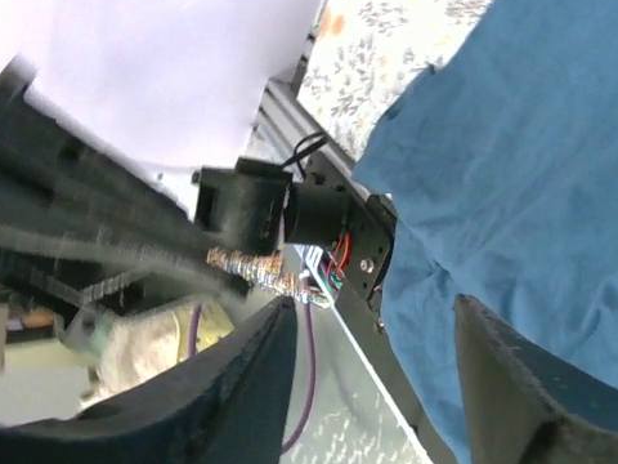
**distance camera the spot at (389, 50)
[centimetres] A rough figure will do.**
54

**Would you say the spot at (252, 54) lies more than 100 centimeters from where the camera is? (Y/N)**
N

**The spot at (178, 373) vs the spot at (613, 223): is the first one farther from the camera? (Y/N)**
N

**How much farther into the scene does the spot at (300, 8) lie than the spot at (571, 117)? [centimetres] A rough figure will do.**
43

**For this image, determine the depth of the spot at (435, 239). [centimetres] A rough figure will do.**
41

